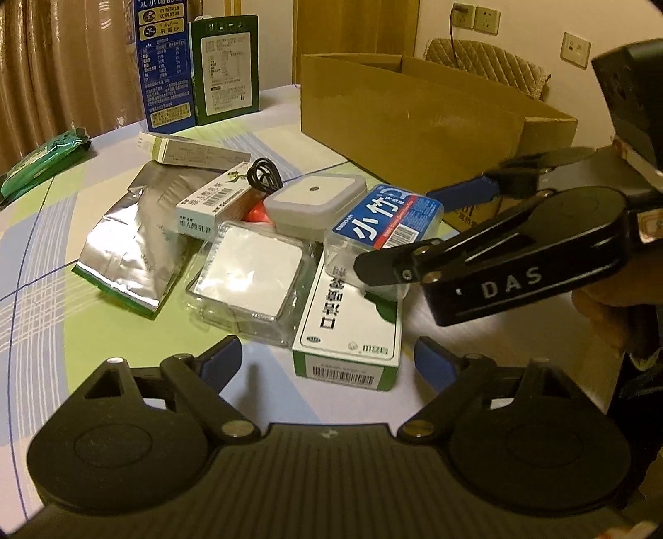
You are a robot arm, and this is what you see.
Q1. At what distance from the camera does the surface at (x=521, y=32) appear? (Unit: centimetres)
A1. Approx. 55.3cm.

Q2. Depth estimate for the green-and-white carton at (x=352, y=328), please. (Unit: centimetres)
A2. Approx. 16.0cm.

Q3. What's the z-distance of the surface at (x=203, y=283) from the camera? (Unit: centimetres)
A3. Approx. 18.0cm.

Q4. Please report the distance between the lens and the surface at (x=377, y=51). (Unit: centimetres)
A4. Approx. 78.5cm.

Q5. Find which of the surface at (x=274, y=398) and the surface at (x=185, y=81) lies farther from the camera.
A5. The surface at (x=185, y=81).

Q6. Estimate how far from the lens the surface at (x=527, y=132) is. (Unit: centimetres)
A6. Approx. 18.7cm.

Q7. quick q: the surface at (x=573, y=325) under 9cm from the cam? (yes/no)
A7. No.

